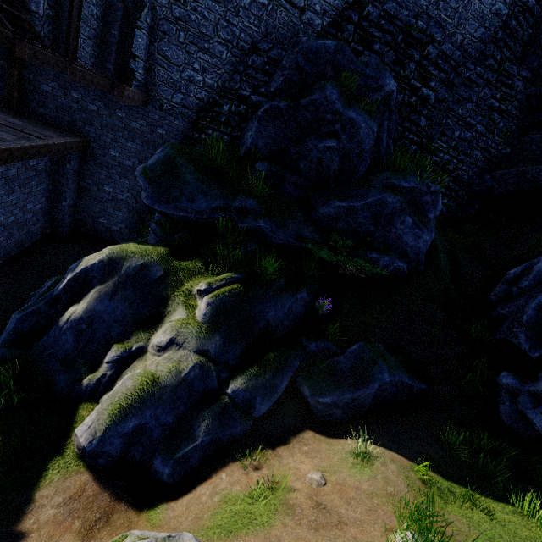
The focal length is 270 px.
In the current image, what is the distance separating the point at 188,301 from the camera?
621 cm

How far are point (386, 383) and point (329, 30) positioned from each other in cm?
1254

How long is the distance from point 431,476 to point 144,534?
495 centimetres

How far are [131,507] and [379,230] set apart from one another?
29.3ft

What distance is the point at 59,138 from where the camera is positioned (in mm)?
8906

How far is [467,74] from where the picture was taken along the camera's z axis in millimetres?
11672

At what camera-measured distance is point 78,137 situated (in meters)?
10.0

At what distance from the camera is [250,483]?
16.5 ft

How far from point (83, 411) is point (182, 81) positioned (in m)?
11.2

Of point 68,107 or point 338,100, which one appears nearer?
point 338,100

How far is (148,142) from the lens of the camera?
434 inches

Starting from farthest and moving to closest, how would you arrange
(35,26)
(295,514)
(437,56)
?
(437,56), (35,26), (295,514)

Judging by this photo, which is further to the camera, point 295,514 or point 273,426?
point 273,426

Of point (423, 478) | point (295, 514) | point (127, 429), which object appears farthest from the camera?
point (423, 478)

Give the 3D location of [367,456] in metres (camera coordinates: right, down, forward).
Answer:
(1.92, 3.70, 5.42)

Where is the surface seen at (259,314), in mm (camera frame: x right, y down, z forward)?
(-279, 1064, 6613)

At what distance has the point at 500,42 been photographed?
37.6ft

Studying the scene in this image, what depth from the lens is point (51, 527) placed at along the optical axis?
390 cm

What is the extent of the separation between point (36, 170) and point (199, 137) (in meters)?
5.68

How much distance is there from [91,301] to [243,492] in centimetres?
477

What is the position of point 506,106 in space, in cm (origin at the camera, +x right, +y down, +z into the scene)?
(1074, -753, 1238)

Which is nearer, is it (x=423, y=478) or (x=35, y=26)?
(x=423, y=478)

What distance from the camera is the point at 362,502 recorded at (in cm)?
438
